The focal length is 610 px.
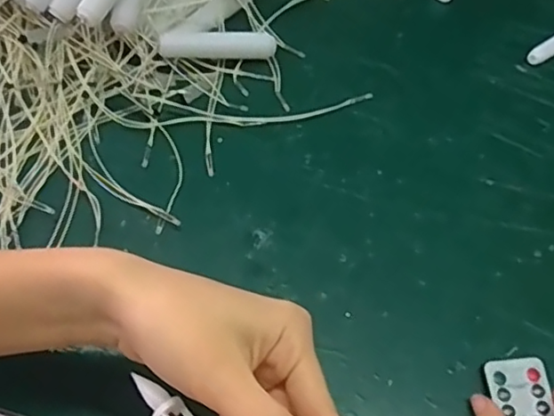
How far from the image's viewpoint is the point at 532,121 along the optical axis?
48.4cm

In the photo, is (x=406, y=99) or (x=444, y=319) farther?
(x=406, y=99)

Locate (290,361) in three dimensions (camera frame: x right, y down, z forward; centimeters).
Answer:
(0.5, 6.5, 25.5)

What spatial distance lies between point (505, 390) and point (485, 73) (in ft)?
0.851

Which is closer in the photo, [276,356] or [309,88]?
[276,356]

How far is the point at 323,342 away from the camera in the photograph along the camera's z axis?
1.257 feet

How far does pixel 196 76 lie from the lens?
474 mm

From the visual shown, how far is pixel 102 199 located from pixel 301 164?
142 millimetres

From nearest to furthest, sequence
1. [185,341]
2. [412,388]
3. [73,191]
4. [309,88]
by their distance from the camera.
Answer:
[185,341] → [412,388] → [73,191] → [309,88]

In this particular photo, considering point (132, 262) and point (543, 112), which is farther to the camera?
point (543, 112)

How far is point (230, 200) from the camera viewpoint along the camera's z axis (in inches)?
16.73

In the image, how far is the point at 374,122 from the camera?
0.470m

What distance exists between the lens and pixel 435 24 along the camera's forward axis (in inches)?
20.82

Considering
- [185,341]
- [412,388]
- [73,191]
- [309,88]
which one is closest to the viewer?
[185,341]

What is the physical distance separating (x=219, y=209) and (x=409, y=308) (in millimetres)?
144

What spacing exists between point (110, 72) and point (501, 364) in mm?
337

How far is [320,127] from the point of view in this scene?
464mm

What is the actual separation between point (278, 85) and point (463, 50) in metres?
0.161

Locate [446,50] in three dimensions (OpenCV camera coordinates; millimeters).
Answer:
(139, -128, 515)

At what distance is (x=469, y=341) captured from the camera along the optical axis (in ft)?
1.281

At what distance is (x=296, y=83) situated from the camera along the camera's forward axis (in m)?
0.482

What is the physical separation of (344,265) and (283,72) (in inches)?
6.55

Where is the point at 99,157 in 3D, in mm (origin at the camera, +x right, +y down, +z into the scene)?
(-127, -35, 433)
